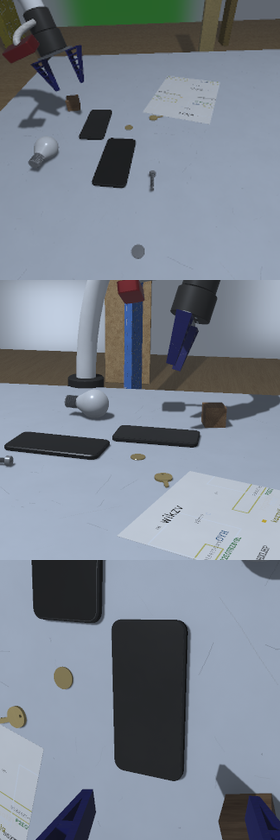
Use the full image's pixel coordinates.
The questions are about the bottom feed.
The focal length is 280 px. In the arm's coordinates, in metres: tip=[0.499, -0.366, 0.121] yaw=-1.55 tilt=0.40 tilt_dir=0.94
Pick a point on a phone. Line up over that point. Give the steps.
Phone: pixel (150, 696)
Where the gripper would land: (214, 727)
Error right in the picture: about -0.058 m
Error up in the picture: about 0.023 m
Picture right, in the arm's axes = (cos(yaw), sin(yaw)) = (cos(-1.55), sin(-1.55)) = (0.021, -1.000)
Picture up, in the arm's axes = (-sin(yaw), cos(yaw)) = (1.000, 0.021)
Move = error right * picture right + error up * picture up = -0.058 * (0.021, -1.000) + 0.023 * (1.000, 0.021) = (0.022, 0.058) m
New position = tip + move = (0.499, -0.366) + (0.022, 0.058) = (0.521, -0.308) m
Length of the move = sqrt(0.022^2 + 0.058^2) = 0.062 m
Already lined up (within 0.02 m)? 0.062 >= 0.02, so no
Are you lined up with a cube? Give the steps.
Cube: pixel (236, 814)
Where the gripper would land: (214, 727)
Error right in the picture: about 0.026 m
Error up in the picture: about -0.058 m
Picture right, in the arm's axes = (cos(yaw), sin(yaw)) = (cos(-1.55), sin(-1.55)) = (0.021, -1.000)
Picture up, in the arm's axes = (-sin(yaw), cos(yaw)) = (1.000, 0.021)
Move = error right * picture right + error up * picture up = 0.026 * (0.021, -1.000) + (-0.058) * (1.000, 0.021) = (-0.057, -0.027) m
New position = tip + move = (0.499, -0.366) + (-0.057, -0.027) = (0.442, -0.393) m
Length of the move = sqrt((-0.057)^2 + (-0.027)^2) = 0.063 m
Lined up (within 0.02 m)? 0.063 >= 0.02, so no
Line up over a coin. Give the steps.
Coin: pixel (63, 678)
Where the gripper would land: (214, 727)
Error right in the picture: about -0.158 m
Error up in the picture: about 0.029 m
Picture right, in the arm's axes = (cos(yaw), sin(yaw)) = (cos(-1.55), sin(-1.55)) = (0.021, -1.000)
Picture up, in the arm's axes = (-sin(yaw), cos(yaw)) = (1.000, 0.021)
Move = error right * picture right + error up * picture up = -0.158 * (0.021, -1.000) + 0.029 * (1.000, 0.021) = (0.026, 0.159) m
New position = tip + move = (0.499, -0.366) + (0.026, 0.159) = (0.525, -0.207) m
Length of the move = sqrt(0.026^2 + 0.159^2) = 0.161 m
Already lined up (within 0.02 m)? 0.161 >= 0.02, so no
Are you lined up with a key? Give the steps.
Key: pixel (15, 717)
Where the gripper would land: (214, 727)
Error right in the picture: about -0.230 m
Error up in the picture: about -0.023 m, after correcting for the viewing angle (in raw pixels, the point is above the landing spot)
Picture right, in the arm's axes = (cos(yaw), sin(yaw)) = (cos(-1.55), sin(-1.55)) = (0.021, -1.000)
Picture up, in the arm's axes = (-sin(yaw), cos(yaw)) = (1.000, 0.021)
Move = error right * picture right + error up * picture up = -0.230 * (0.021, -1.000) + (-0.023) * (1.000, 0.021) = (-0.028, 0.230) m
New position = tip + move = (0.499, -0.366) + (-0.028, 0.230) = (0.471, -0.136) m
Length of the move = sqrt((-0.028)^2 + 0.230^2) = 0.232 m
Lined up (within 0.02 m)? 0.232 >= 0.02, so no
